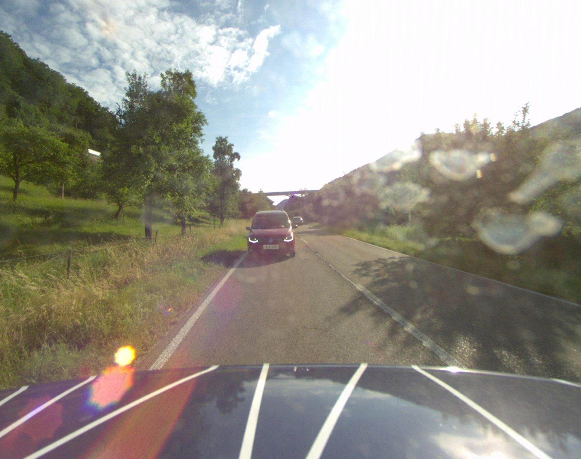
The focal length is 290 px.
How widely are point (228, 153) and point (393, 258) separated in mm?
23445

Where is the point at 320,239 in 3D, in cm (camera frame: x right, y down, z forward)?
(180, 63, 1880)

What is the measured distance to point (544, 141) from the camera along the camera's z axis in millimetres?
11828

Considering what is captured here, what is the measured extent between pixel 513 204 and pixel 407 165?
4.53m

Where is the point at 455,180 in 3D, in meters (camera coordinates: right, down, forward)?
(6.34, -1.91, 11.79)

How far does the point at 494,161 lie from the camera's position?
10.9 m

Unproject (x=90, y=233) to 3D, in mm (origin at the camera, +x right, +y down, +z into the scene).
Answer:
(-10515, 232, 14300)

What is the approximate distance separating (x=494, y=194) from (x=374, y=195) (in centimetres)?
2120

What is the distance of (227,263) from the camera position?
9.84 meters

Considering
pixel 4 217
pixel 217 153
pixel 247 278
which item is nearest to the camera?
pixel 247 278

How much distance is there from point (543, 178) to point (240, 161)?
1017 inches

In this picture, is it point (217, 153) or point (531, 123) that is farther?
point (217, 153)

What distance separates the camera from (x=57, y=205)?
18.4m

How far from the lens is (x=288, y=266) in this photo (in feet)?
31.0

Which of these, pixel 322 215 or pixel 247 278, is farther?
pixel 322 215

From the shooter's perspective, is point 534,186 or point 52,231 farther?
point 52,231

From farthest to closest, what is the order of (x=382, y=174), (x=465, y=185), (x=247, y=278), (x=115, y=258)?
(x=382, y=174) → (x=465, y=185) → (x=115, y=258) → (x=247, y=278)

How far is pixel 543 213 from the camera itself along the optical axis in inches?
519

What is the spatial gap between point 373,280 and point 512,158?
8001 millimetres

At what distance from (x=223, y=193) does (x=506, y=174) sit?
28.7 metres

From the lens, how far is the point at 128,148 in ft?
33.7

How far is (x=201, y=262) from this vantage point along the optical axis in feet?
31.5

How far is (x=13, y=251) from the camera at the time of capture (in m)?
9.64
